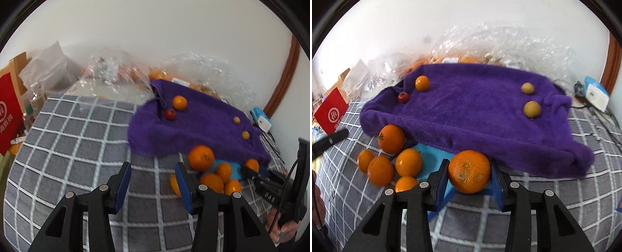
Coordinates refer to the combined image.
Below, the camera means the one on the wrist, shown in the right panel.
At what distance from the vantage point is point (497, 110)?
0.182 meters

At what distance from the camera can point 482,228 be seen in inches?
3.42

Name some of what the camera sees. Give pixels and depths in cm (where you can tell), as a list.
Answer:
- purple towel [467, 120]: 17.3 cm
- small red fruit [403, 97]: 20.6 cm
- light blue cloth [432, 154]: 14.5 cm
- blue-and-white box [595, 94]

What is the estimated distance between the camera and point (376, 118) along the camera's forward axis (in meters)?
0.152

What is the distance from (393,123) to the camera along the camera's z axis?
143 millimetres

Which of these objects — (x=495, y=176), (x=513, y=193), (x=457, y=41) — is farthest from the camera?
(x=457, y=41)

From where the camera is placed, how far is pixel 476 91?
0.222 metres

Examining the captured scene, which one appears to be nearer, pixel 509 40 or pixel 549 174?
pixel 549 174

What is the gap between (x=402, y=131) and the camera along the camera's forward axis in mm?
144

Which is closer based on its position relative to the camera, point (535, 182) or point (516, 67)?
point (535, 182)

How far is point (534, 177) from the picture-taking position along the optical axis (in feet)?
0.380

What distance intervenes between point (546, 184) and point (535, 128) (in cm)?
7.7

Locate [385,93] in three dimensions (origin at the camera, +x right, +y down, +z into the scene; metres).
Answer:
(-0.173, -0.080, 0.195)

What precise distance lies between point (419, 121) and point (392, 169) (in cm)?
6.9

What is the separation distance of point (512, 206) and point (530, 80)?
24.6cm

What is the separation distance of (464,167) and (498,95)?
6.30 inches

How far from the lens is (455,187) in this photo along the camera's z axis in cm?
9.9

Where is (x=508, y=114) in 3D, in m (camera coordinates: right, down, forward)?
(0.060, -0.027, 0.174)
